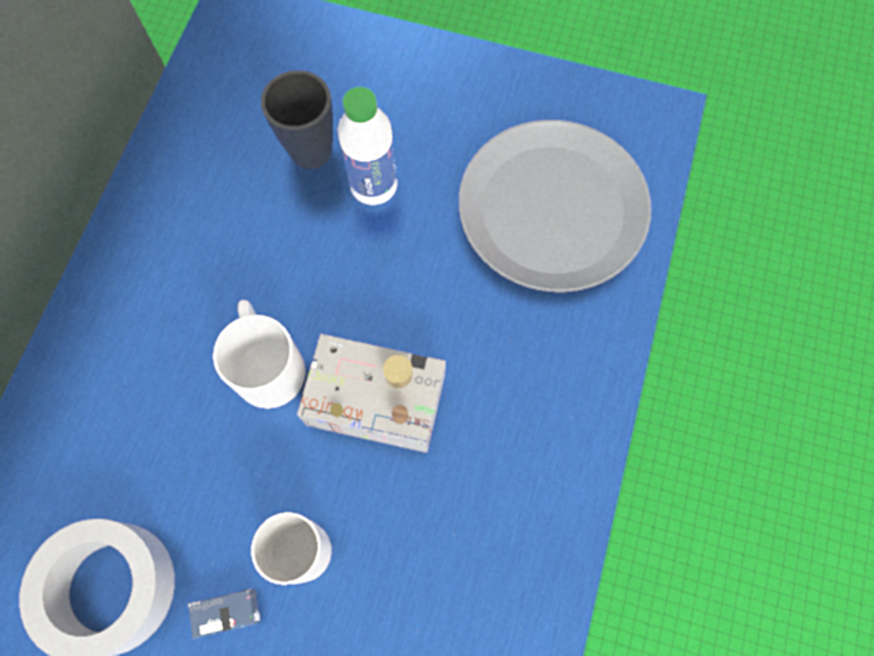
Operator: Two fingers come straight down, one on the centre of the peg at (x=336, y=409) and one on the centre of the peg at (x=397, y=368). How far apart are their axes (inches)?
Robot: 2.5
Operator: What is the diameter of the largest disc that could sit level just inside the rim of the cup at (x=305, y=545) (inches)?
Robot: 2.1
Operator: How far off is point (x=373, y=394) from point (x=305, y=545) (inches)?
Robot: 6.0
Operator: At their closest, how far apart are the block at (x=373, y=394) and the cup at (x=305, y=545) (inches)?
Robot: 3.4
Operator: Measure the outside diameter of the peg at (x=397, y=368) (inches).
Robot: 1.0
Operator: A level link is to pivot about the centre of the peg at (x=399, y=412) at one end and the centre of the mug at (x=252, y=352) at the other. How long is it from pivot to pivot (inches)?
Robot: 5.6
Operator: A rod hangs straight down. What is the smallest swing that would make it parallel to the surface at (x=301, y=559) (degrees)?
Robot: 90
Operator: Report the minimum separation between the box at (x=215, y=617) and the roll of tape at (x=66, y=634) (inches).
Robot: 0.9
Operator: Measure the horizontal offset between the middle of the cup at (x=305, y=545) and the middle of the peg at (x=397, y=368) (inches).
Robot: 7.0
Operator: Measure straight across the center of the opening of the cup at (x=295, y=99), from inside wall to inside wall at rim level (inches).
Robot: 2.4
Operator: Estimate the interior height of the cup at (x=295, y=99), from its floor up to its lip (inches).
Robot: 3.5
